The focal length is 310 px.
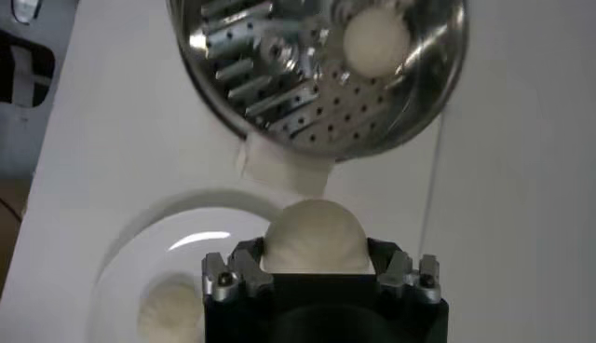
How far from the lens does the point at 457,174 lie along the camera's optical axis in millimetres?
528

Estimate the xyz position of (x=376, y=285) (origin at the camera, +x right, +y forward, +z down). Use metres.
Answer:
(0.038, 0.153, 0.057)

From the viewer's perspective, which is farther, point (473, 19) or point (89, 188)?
point (473, 19)

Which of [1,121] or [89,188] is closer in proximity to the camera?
[89,188]

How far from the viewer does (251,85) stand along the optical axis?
32.3 cm

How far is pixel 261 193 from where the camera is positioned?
0.472 metres

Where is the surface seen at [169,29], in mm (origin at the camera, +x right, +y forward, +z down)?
(-194, 442, -209)

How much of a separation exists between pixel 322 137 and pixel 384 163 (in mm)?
220

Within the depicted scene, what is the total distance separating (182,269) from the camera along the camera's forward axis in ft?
1.420

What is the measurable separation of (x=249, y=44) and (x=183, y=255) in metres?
0.298

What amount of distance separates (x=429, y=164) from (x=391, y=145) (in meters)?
0.303

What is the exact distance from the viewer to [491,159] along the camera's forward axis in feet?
1.768

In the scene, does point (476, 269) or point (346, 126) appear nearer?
point (346, 126)

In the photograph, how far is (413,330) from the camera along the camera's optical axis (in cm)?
13.0

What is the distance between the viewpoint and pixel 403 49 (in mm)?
327

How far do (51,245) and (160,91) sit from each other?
0.250 meters

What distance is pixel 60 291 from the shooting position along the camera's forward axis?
399 mm

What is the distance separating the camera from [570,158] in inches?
22.41

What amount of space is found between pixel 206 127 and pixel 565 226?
2.191 feet

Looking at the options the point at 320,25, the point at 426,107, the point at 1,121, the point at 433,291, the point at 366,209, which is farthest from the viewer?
the point at 1,121

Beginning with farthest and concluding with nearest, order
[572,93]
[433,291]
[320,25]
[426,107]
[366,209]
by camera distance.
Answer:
[572,93], [366,209], [320,25], [426,107], [433,291]

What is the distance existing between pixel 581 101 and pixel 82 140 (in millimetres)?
851

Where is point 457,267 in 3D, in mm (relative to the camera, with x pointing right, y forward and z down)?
(269, 522, 164)
